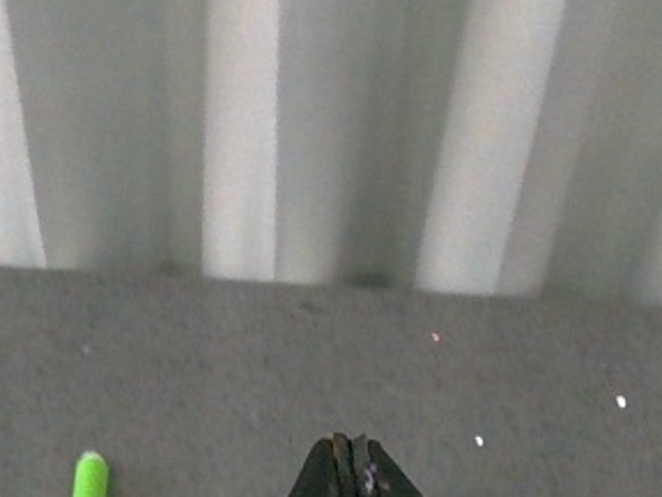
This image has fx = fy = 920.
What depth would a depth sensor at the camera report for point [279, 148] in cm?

54.1 centimetres.

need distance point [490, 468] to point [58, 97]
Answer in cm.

32.1 centimetres.

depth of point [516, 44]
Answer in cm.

52.4 centimetres.

